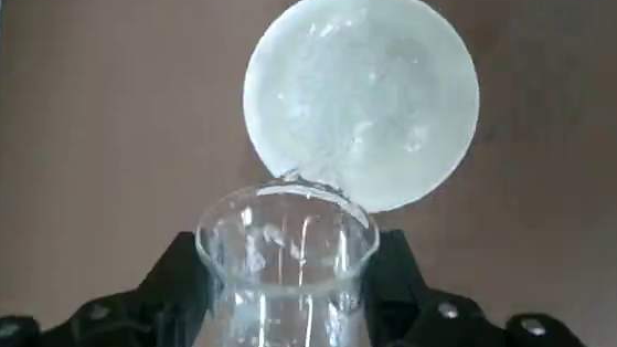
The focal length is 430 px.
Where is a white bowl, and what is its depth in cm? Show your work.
Position in the image: (361, 101)
Endpoints: (253, 52), (473, 134)
Apparent size = √((473 - 253)² + (134 - 52)²) = 235 px
Physical size ≈ 11.7 cm
Depth = focal length · physical size / apparent size = 430 · 11.7 / 235 = 21.4 cm
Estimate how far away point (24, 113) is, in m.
0.297
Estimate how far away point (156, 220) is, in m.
0.306
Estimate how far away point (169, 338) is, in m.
0.105
